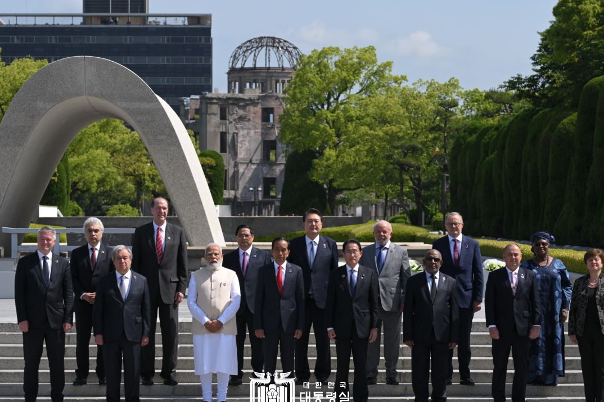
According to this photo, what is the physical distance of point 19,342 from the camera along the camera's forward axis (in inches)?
798

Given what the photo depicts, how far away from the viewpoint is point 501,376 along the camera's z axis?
17.3 metres

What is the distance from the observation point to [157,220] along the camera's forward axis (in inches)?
732

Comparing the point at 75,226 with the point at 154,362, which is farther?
the point at 75,226

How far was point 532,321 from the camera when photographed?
17409 millimetres

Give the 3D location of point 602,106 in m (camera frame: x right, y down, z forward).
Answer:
(7.41, -2.32, 43.26)

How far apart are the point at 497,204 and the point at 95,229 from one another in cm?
4723

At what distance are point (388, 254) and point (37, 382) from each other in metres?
3.89

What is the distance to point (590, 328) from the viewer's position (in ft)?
57.2

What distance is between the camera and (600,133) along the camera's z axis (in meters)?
43.1

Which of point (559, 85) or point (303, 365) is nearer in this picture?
point (303, 365)

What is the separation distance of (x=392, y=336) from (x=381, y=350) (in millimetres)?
1729

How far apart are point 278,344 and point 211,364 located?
95 centimetres

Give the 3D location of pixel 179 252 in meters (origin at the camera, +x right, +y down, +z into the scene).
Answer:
(-1.31, 0.55, 18.86)

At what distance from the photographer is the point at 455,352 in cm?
2010

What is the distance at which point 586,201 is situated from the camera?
44762 mm

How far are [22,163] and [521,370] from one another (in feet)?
52.6

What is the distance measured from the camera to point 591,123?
4626cm

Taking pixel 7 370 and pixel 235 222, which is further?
pixel 235 222

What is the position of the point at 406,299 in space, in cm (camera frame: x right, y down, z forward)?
(104, 98, 1744)

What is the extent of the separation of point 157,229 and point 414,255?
1137 cm
